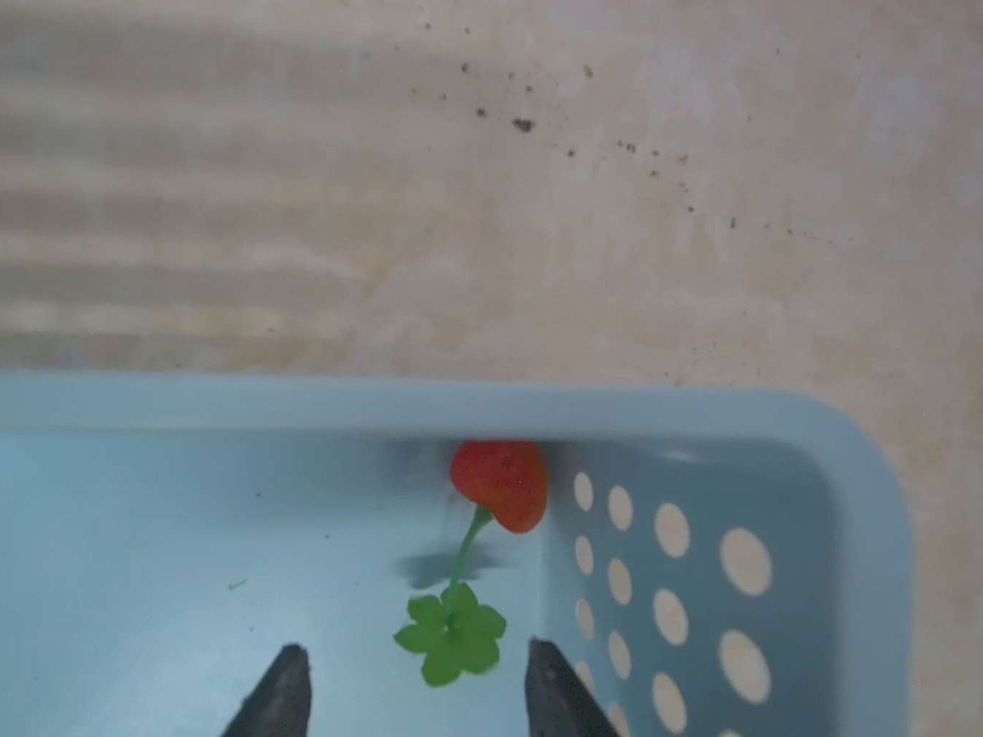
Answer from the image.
(1) What distance lies between the green leaf near (424, 607) and the tips of the gripper? Reply in plain English.
Solution: 3.1cm, roughly.
(2) Give me the fingertip distance to the container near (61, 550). Reply in plain English.
Solution: Roughly 9.2cm.
